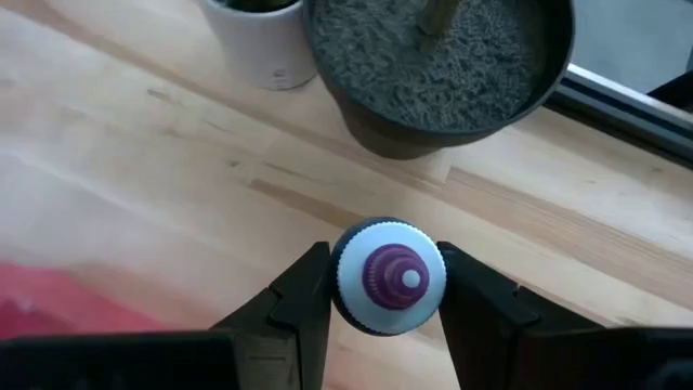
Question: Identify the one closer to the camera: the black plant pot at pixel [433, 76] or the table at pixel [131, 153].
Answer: The black plant pot

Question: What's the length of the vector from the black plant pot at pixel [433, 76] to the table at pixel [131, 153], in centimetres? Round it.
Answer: 20 cm

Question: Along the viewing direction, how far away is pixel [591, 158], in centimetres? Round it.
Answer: 25 cm

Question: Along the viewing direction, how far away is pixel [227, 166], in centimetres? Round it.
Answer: 23 cm

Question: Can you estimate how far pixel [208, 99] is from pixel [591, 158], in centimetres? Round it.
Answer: 27 cm

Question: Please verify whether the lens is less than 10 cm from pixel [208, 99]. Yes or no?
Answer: No

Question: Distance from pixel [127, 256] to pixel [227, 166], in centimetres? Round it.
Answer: 8 cm

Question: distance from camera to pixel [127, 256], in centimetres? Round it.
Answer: 21 cm

